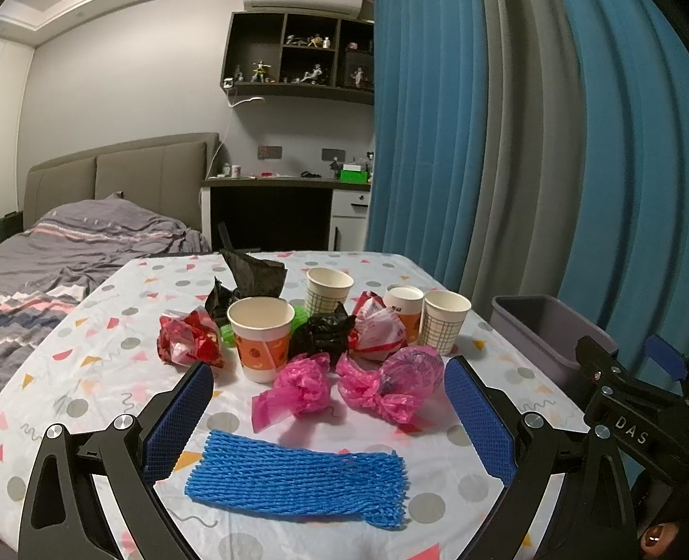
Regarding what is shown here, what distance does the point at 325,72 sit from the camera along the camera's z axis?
61.28 inches

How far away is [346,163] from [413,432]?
203.1 centimetres

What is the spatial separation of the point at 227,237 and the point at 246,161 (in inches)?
23.24

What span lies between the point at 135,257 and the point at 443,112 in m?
1.320

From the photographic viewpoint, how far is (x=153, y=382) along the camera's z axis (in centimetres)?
26.5

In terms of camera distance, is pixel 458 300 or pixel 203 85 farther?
pixel 203 85

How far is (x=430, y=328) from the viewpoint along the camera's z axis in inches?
15.04

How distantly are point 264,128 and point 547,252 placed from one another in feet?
6.230

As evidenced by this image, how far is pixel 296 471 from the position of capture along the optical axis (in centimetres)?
19.4

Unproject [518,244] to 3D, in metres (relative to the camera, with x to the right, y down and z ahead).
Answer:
(0.433, -0.089, 0.616)

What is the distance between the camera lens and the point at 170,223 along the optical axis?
4.586ft

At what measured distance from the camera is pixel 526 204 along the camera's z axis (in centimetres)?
57.8

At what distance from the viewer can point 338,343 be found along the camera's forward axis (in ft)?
1.065

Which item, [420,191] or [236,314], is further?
[420,191]

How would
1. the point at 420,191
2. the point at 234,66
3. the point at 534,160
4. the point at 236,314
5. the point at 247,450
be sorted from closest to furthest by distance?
the point at 247,450
the point at 236,314
the point at 534,160
the point at 420,191
the point at 234,66

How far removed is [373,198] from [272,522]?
58.30 inches

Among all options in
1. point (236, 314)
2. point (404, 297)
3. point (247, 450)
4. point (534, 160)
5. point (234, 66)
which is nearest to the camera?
point (247, 450)

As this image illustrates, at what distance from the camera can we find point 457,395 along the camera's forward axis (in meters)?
0.096

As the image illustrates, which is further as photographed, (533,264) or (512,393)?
(533,264)

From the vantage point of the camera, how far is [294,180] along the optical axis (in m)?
1.450

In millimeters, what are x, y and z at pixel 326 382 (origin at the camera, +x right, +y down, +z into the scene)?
(-18, 105, 280)

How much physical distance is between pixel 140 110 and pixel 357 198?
5.703ft

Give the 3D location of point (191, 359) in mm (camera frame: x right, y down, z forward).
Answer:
(-176, 92, 290)
